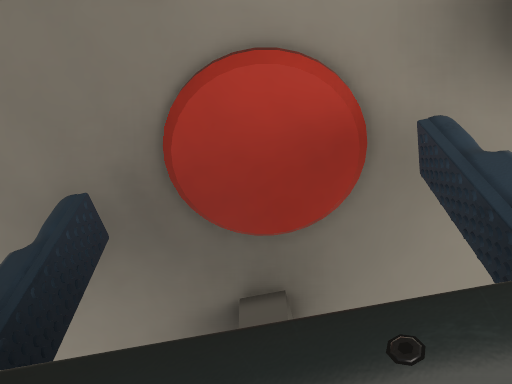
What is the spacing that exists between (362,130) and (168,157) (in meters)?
0.079

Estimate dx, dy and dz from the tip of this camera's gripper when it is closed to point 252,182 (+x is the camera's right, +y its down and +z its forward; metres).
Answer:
(0.000, -0.001, 0.035)

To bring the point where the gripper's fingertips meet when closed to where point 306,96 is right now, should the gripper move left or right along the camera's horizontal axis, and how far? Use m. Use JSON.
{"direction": "right", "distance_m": 0.020}

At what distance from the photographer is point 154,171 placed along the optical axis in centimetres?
19.4

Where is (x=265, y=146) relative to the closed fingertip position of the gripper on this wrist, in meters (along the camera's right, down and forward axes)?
(0.005, -0.015, 0.027)

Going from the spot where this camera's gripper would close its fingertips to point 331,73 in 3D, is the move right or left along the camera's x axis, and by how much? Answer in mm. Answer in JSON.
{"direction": "right", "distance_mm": 30}

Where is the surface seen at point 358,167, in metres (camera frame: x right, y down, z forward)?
(0.042, -0.010, 0.186)

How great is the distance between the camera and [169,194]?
200 millimetres

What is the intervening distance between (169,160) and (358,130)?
0.077 meters

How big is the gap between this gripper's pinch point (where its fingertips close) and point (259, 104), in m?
0.035

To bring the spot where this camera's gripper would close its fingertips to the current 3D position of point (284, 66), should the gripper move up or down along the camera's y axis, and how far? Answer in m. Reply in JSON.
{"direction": "up", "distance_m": 0.042}

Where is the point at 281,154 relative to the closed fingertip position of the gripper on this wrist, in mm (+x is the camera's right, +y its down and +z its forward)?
(12, -12, 29)

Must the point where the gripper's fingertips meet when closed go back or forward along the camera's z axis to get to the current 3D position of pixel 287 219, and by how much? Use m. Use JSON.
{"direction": "forward", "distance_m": 0.045}

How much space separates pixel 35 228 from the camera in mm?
209

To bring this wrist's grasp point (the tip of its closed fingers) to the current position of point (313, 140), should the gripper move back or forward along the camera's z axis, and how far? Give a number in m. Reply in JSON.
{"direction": "forward", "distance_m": 0.026}

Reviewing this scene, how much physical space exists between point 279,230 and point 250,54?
7.8 cm

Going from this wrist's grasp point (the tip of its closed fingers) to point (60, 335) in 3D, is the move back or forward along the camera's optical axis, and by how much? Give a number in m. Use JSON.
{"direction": "back", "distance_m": 0.031}

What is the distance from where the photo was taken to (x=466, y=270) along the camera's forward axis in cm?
22.4

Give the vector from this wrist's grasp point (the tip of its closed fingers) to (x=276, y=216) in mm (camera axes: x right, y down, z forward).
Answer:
(10, 14, 44)

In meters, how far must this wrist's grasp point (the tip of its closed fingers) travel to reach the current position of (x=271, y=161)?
0.033
